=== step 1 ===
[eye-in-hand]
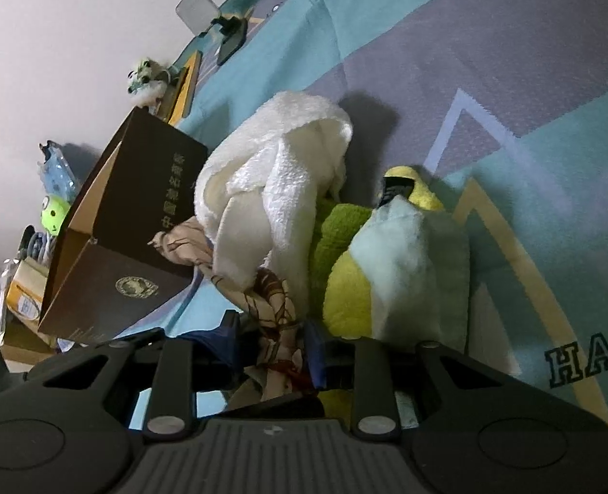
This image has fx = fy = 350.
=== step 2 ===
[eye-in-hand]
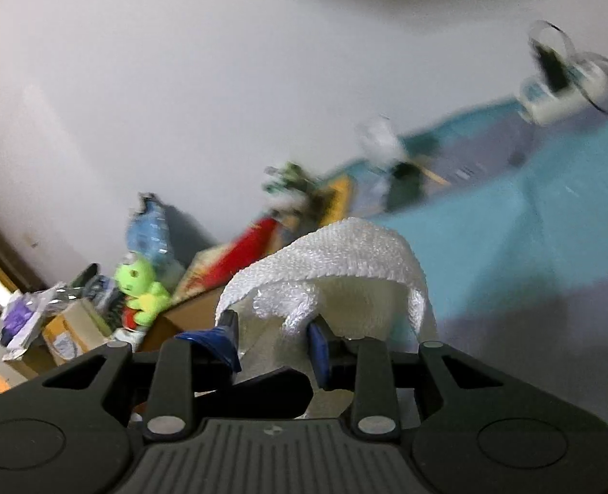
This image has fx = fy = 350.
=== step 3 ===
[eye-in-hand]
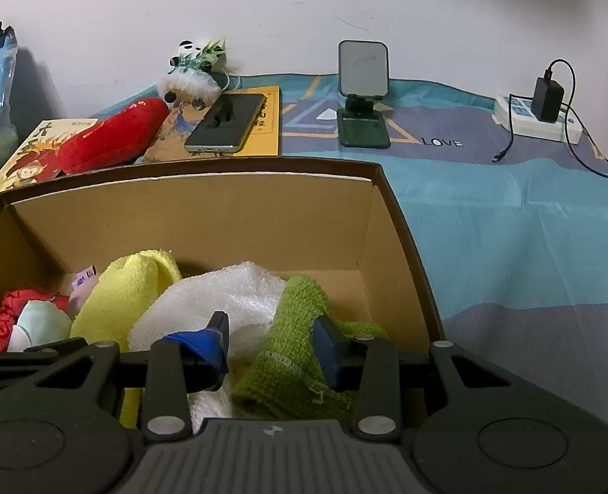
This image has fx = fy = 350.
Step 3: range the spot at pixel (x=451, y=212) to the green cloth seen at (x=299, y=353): 11.1 inches.
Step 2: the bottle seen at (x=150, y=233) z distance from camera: 35.5 inches.
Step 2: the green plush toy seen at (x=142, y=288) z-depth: 32.1 inches.
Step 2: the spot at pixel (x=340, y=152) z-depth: 28.2 inches.
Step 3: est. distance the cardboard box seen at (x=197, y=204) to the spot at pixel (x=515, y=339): 11.3 inches.
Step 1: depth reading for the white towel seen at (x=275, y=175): 7.5 inches.
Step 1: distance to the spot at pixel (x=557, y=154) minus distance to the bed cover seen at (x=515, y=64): -1.1 inches.
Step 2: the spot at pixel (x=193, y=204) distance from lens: 36.6 inches.
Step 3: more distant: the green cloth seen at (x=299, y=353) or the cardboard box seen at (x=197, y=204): The cardboard box.
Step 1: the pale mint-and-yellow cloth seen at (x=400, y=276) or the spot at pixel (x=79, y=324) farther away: The spot at pixel (x=79, y=324).
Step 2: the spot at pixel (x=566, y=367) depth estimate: 8.6 inches.
